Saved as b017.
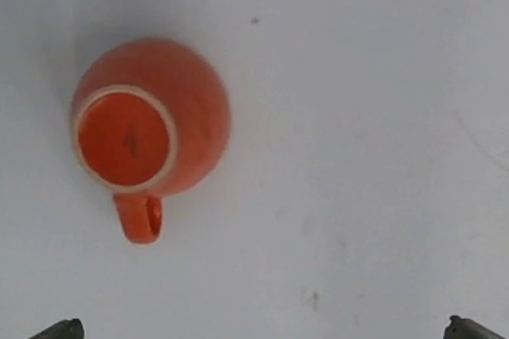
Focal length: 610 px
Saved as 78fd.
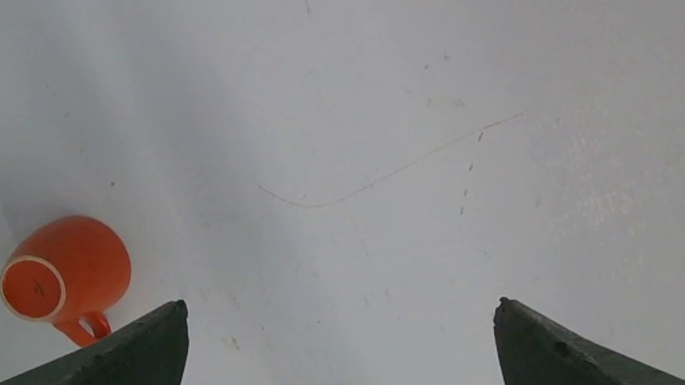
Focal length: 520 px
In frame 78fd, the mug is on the left.
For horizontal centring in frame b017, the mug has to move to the right.
